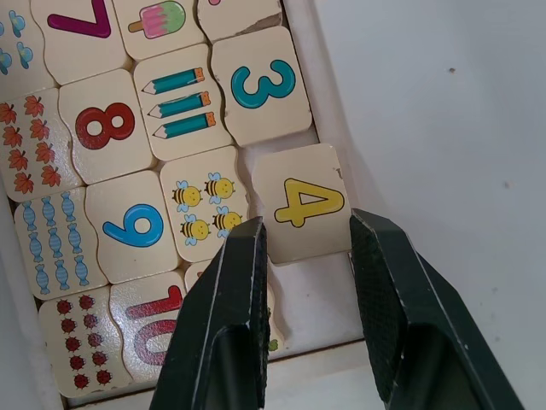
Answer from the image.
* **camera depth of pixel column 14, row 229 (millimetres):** 121
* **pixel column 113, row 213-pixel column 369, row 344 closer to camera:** pixel column 369, row 344
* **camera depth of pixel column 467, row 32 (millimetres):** 109
